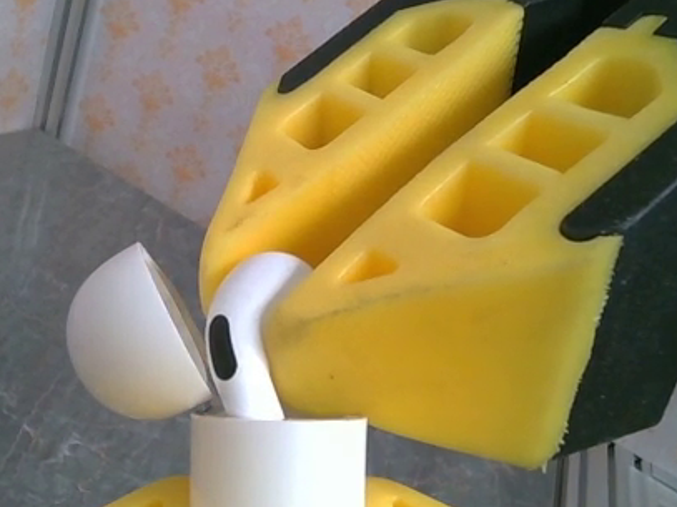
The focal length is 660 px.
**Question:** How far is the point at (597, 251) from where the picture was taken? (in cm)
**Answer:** 6.8

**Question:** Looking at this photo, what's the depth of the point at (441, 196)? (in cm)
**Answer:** 8.2

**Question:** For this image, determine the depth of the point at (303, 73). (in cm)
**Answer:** 10.7

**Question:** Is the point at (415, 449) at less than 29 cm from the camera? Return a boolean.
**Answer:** False

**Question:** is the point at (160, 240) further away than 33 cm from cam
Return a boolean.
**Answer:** True

